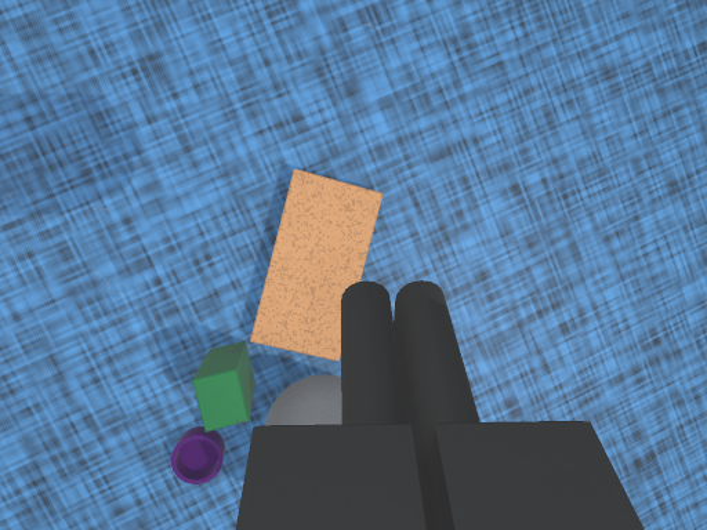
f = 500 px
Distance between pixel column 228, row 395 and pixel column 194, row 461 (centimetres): 10.2
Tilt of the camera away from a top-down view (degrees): 9
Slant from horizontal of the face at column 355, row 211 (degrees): 0
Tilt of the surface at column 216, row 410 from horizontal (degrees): 0
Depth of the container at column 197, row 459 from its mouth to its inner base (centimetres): 1.3
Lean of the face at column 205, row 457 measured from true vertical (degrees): 90
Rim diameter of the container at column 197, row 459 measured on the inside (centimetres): 2.8
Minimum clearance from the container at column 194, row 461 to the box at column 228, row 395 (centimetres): 2.6
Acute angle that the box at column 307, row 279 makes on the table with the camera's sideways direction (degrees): 75
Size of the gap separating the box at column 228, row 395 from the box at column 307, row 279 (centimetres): 0.5
